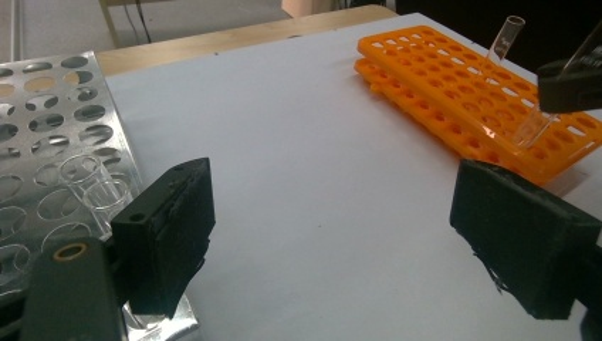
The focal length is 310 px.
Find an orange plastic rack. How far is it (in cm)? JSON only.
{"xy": [419, 67], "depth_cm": 33.1}
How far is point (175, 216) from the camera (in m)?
0.073
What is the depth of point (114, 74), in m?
0.390
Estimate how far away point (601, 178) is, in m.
0.312
